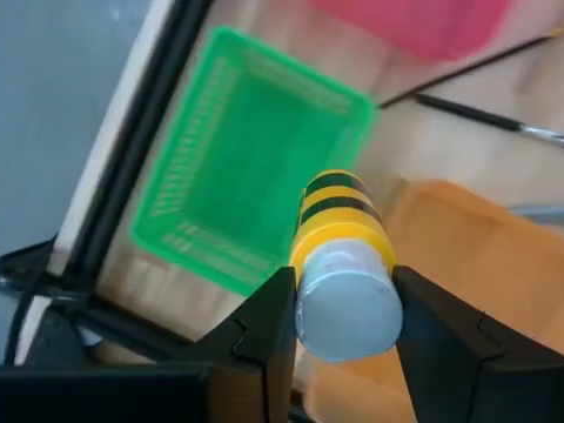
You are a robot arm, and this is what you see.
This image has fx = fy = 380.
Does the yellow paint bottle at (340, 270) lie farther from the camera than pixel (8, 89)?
no
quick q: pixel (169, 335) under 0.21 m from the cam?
no
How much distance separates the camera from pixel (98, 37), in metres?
The depth is 1.150 m.
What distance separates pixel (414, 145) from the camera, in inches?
About 11.3 in from the camera.
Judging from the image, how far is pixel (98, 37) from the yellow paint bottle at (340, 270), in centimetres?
I get 130.6 cm.
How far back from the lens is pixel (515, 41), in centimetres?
Maybe 26.6 cm.
